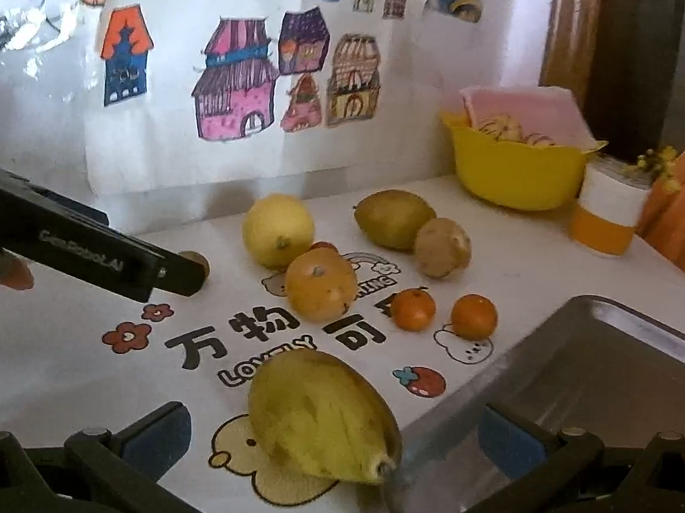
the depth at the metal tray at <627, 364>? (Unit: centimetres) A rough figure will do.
28
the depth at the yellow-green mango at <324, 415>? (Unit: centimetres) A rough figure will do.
16
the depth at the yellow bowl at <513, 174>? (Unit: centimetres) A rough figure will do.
47
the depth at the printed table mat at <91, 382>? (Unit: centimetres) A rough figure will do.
22
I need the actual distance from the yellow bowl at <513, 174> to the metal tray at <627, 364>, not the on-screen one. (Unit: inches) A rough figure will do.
11
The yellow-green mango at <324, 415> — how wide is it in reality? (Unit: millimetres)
64
